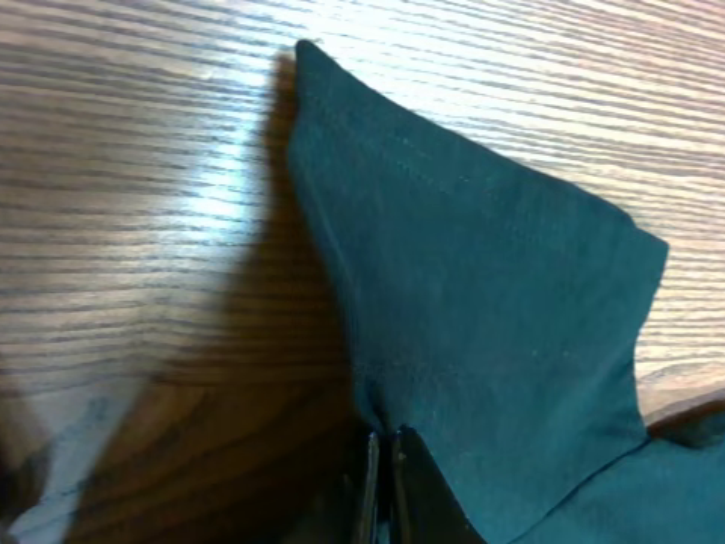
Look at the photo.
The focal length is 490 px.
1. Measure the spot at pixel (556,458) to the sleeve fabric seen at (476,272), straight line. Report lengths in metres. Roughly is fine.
0.09 m
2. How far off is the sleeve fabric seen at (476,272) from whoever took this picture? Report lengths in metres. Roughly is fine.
0.17 m
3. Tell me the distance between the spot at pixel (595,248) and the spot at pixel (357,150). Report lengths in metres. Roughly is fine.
0.10 m
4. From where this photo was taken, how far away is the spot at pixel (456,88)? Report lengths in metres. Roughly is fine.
0.16 m
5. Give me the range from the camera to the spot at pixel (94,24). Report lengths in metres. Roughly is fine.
0.13 m
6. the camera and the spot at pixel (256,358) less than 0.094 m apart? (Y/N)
N
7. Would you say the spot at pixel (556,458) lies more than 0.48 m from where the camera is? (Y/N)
N
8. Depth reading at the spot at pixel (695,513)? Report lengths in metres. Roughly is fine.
0.23 m
